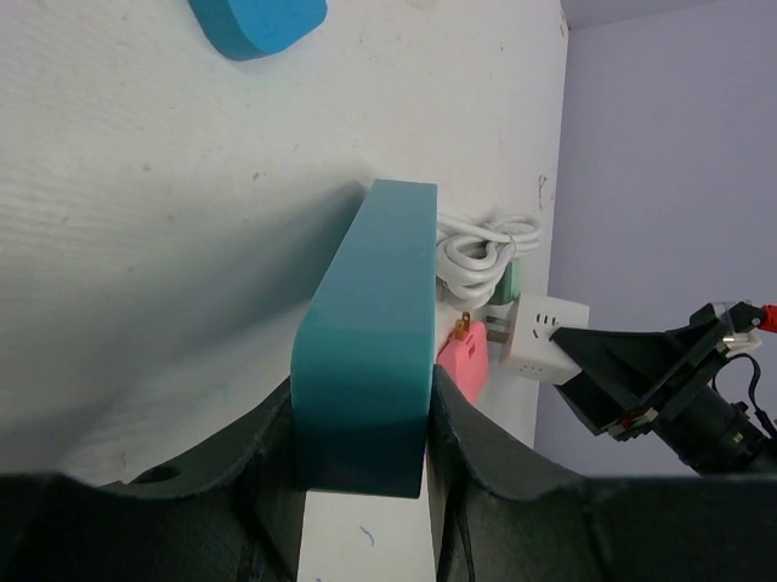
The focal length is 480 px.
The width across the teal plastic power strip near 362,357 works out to 3 cm.
